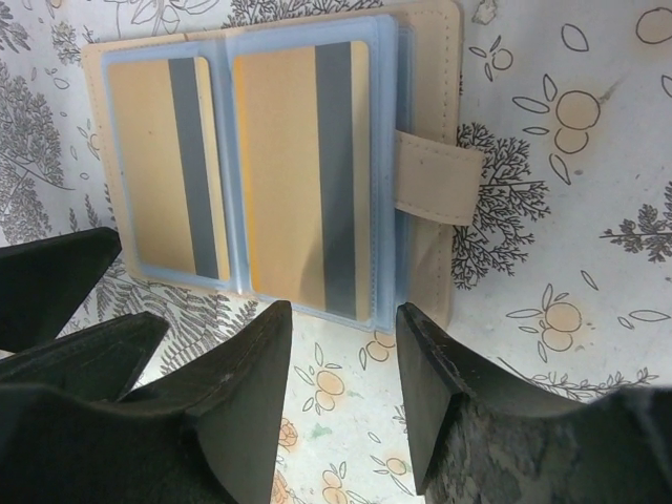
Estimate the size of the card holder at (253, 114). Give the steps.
Actual size: about 9.4 cm
Opposite edges: (248, 33), (258, 295)
Size in the image = sqrt((258 - 248)^2 + (295 - 33)^2) = 262 px
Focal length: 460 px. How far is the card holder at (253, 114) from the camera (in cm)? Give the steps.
Depth = focal length * actual size / size in the image = 460 * 9.4 / 262 = 16.5 cm
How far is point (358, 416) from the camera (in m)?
0.186
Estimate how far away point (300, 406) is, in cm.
20.0
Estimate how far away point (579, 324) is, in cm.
13.6
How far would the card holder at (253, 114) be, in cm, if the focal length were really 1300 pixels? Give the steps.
Depth = focal length * actual size / size in the image = 1300 * 9.4 / 262 = 46.6 cm
